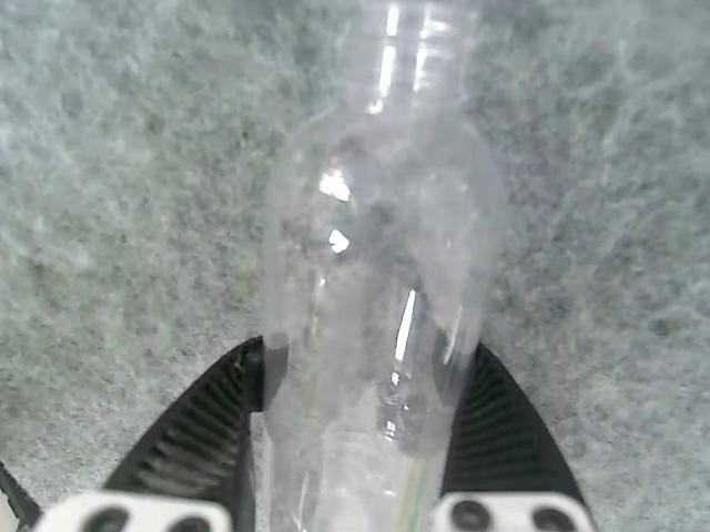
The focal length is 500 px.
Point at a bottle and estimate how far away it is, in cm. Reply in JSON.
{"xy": [385, 204], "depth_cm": 10.0}
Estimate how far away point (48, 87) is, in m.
0.111
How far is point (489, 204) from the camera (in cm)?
10.1
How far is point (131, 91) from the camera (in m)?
0.108
